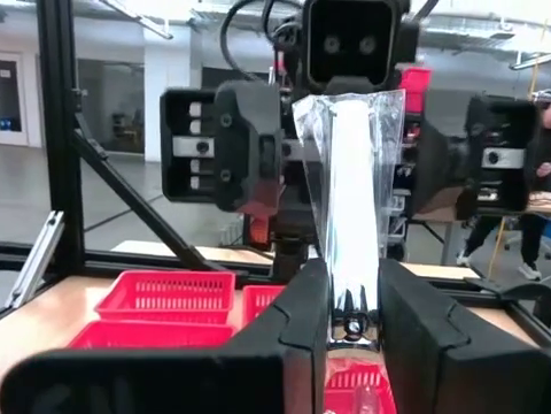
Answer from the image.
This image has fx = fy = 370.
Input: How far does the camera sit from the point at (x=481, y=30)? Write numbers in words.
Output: Four hundred one centimetres
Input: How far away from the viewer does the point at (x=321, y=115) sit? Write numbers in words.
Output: Eleven centimetres
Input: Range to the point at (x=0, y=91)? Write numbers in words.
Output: Four hundred eighty centimetres
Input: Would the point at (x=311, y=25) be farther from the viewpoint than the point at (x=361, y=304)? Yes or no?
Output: Yes
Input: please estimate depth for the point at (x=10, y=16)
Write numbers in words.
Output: Four hundred sixty-one centimetres
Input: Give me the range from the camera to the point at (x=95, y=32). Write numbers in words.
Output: Four hundred sixty-three centimetres
